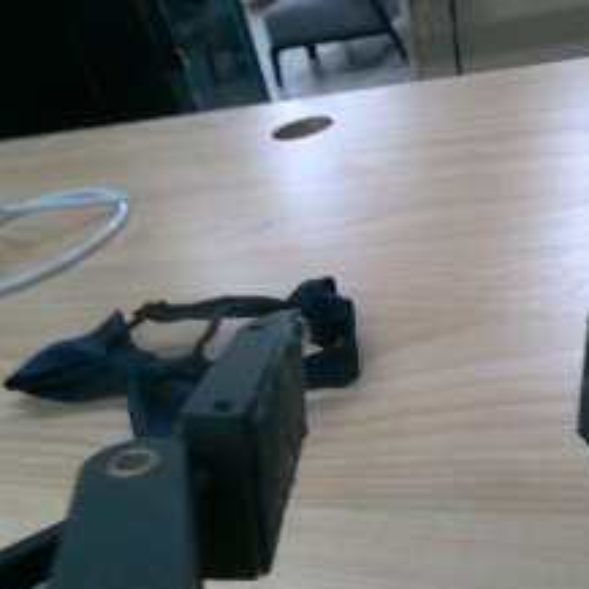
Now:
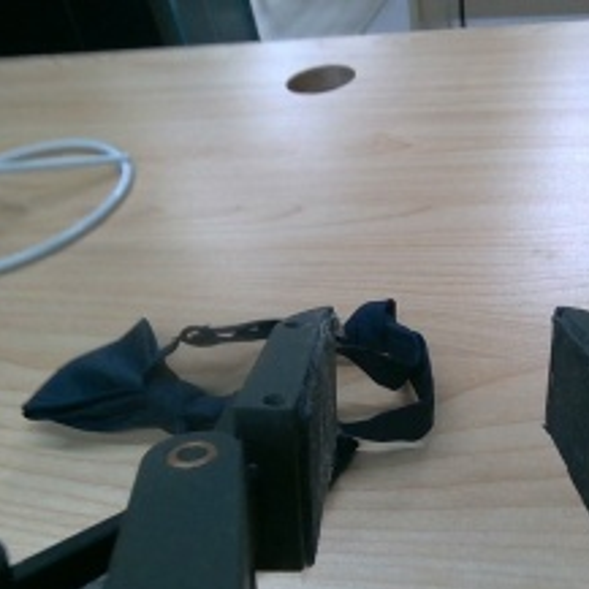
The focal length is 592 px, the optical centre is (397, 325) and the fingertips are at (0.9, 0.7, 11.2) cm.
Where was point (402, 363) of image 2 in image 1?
[330, 319]
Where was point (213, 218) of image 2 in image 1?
[194, 238]
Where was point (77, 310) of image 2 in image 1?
[66, 315]
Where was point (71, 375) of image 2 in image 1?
[48, 354]
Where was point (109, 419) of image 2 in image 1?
[77, 387]
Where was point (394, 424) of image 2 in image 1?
[322, 370]
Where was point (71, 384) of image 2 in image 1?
[47, 359]
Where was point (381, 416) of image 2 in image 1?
[310, 364]
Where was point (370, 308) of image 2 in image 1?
[311, 284]
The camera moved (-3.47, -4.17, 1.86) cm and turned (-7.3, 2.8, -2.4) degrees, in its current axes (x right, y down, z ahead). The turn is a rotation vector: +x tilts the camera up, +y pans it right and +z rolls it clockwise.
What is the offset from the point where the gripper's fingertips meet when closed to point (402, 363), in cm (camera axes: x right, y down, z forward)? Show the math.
Match in image 1: (330, 319)
Lens distortion: small
With the camera's turn undone = (330, 319) rotated by (7.3, -2.8, 2.4) degrees = (302, 239)
Parallax in y = 239 - 363 = -124 px
Pixels from centre = 239 - 325 = -86 px
Depth = (focal length * move down - pixels from centre * move ahead) / parallax = (592 * (-4.17) - (-86) * 1.86) / (-124) = (-2468.64 - (-159.96)) / (-124) = -2308.68 / (-124) = 18.6 cm
Right of the camera = (x - centre x) * depth / focal length = (402 - 397) * 18.6 / 592 = 0.2 cm
Down from the camera = (y - centre y) * depth / focal length = (363 - 325) * 18.6 / 592 = 1.2 cm
Offset = (right, down, depth) - fingertips = (0.2, 1.2, 18.6) - (0.9, 0.7, 11.2) = (-0.7, 0.5, 7.4) cm
If I closed now, would that point be between the fingertips? no
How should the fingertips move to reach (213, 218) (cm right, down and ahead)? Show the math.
Match in image 1: (194, 238)
Lens distortion: small
With the camera's turn undone = (194, 238) rotated by (7.3, -2.8, 2.4) degrees = (160, 147)
Parallax in y = 147 - 218 = -71 px
Pixels from centre = 147 - 325 = -178 px
Depth = (focal length * move down - pixels from centre * move ahead) / parallax = (592 * (-4.17) - (-178) * 1.86) / (-71) = (-2468.64 - (-331.08)) / (-71) = -2137.56 / (-71) = 30.1 cm
Right of the camera = (x - centre x) * depth / focal length = (213 - 397) * 30.1 / 592 = -9.4 cm
Down from the camera = (y - centre y) * depth / focal length = (218 - 325) * 30.1 / 592 = -5.4 cm
Offset = (right, down, depth) - fingertips = (-9.4, -5.4, 30.1) - (0.9, 0.7, 11.2) = (-10.3, -6.1, 18.9) cm
If I closed now, would that point be between the fingertips? no
